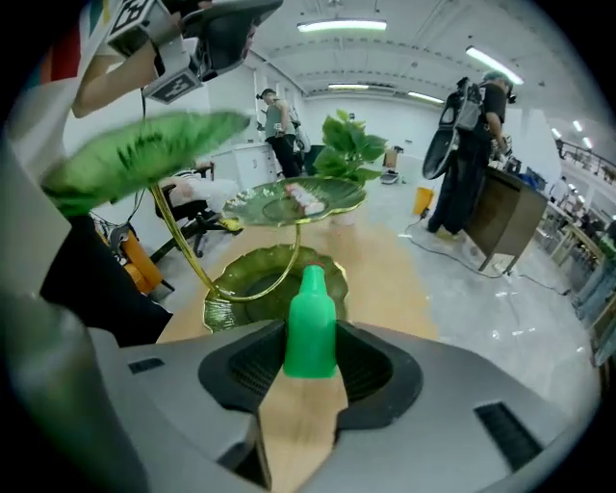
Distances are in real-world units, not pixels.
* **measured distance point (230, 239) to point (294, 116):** 1.98 m.
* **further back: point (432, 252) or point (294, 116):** Point (294, 116).
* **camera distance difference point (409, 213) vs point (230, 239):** 0.24 m.
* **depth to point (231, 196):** 1.13 m.
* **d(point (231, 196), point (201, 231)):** 0.49 m.
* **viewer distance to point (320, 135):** 4.76 m.
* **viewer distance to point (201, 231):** 1.24 m.
